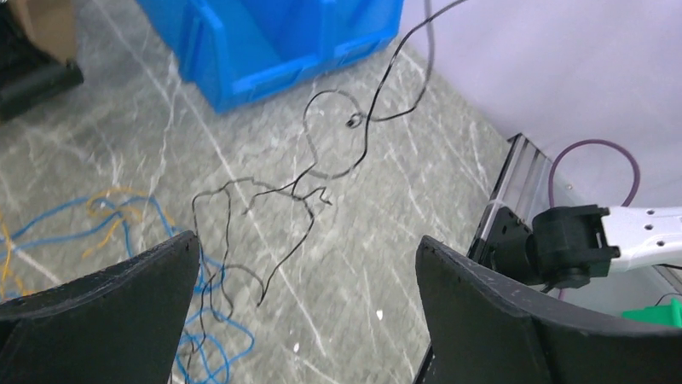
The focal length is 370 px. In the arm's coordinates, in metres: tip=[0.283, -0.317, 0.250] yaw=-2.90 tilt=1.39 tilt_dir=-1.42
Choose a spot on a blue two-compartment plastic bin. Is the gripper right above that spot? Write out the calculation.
Blue two-compartment plastic bin: pixel (254, 41)
Spot straight below the gripper: (208, 322)
Error right in the image ≈ 0.003 m
Error up in the image ≈ 0.351 m
Image right, in the arm's axes = (cos(yaw), sin(yaw)) = (cos(-2.90), sin(-2.90)) = (-0.971, -0.239)
Image up, in the arm's axes = (-sin(yaw), cos(yaw)) = (0.239, -0.971)
Move = error right × image right + error up × image up = 0.003 × (-0.971, -0.239) + 0.351 × (0.239, -0.971) = (0.081, -0.342) m
Target = tip + move = (0.283, -0.317) + (0.081, -0.342) = (0.364, -0.659) m
Distance to move = √(0.081² + (-0.342)²) = 0.351 m
Lined up (within 0.02 m)? 0.351 ≥ 0.02, so no
